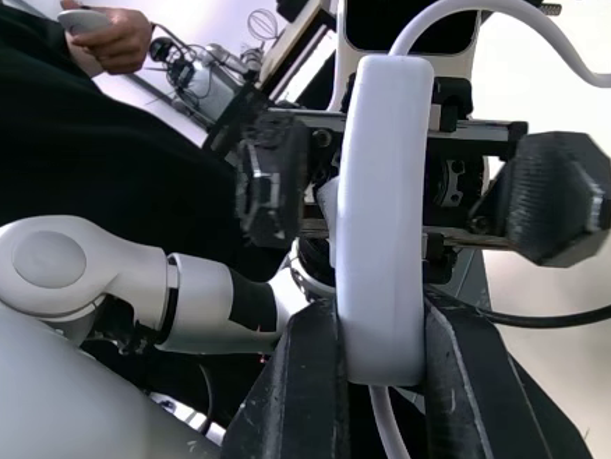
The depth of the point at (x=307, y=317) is 8.0 cm.
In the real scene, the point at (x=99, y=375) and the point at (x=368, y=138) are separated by 23.8 cm, point to point.
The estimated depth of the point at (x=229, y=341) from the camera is 37.7 cm.
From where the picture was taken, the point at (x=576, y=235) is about 9.4 cm away.
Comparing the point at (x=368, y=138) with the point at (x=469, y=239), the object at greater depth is the point at (x=469, y=239).
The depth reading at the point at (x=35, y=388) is 24.6 cm.
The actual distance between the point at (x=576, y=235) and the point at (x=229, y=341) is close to 30.9 cm.
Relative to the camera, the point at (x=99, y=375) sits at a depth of 27.5 cm.
